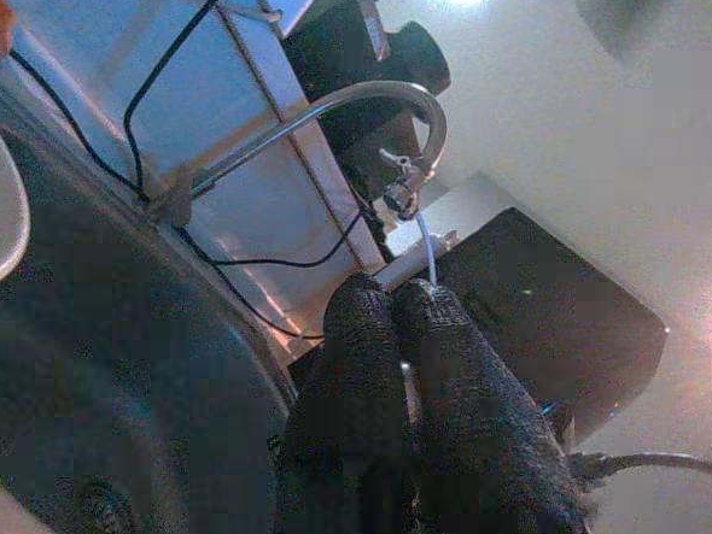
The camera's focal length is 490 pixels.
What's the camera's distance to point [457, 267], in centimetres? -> 72 cm
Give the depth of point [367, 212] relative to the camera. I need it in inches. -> 29 in
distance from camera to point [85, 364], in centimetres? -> 53 cm
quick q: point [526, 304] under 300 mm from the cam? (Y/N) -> N
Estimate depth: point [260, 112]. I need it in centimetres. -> 56 cm
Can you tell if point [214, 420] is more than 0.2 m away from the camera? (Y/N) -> Y
